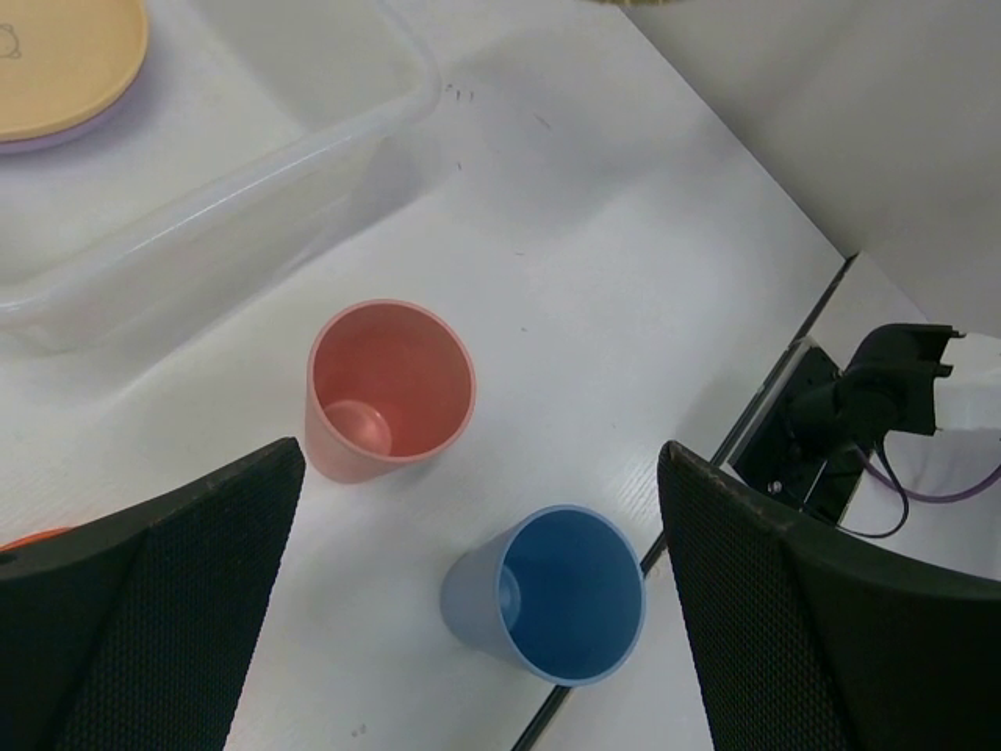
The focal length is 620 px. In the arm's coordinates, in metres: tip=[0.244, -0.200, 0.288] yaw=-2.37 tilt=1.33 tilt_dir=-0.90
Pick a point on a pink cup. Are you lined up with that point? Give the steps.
Pink cup: at (391, 382)
Where the gripper would land if it went straight down: (320, 576)
Gap right in the picture ~ 0.024 m
Gap up in the picture ~ 0.116 m
Picture right, in the arm's axes = (cos(yaw), sin(yaw)) = (cos(-2.37), sin(-2.37)) = (-0.717, -0.697)
Picture up, in the arm's axes = (-sin(yaw), cos(yaw)) = (0.697, -0.717)
Move = gap right * picture right + gap up * picture up = 0.024 * (-0.717, -0.697) + 0.116 * (0.697, -0.717) = (0.064, -0.100) m
New position = tip + move = (0.244, -0.200) + (0.064, -0.100) = (0.308, -0.300) m
Length of the move = sqrt(0.064**2 + (-0.100)**2) = 0.119 m
Lined up (within 0.02 m)? 0.119 >= 0.02, so no
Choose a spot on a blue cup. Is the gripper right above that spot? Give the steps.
Blue cup: at (548, 598)
Where the gripper would land if it went straight down: (320, 576)
Gap right in the picture ~ 0.139 m
Gap up in the picture ~ -0.009 m
Picture right, in the arm's axes = (cos(yaw), sin(yaw)) = (cos(-2.37), sin(-2.37)) = (-0.717, -0.697)
Picture up, in the arm's axes = (-sin(yaw), cos(yaw)) = (0.697, -0.717)
Move = gap right * picture right + gap up * picture up = 0.139 * (-0.717, -0.697) + (-0.009) * (0.697, -0.717) = (-0.106, -0.090) m
New position = tip + move = (0.244, -0.200) + (-0.106, -0.090) = (0.138, -0.290) m
Length of the move = sqrt((-0.106)**2 + (-0.090)**2) = 0.139 m
Lined up (within 0.02 m)? 0.139 >= 0.02, so no
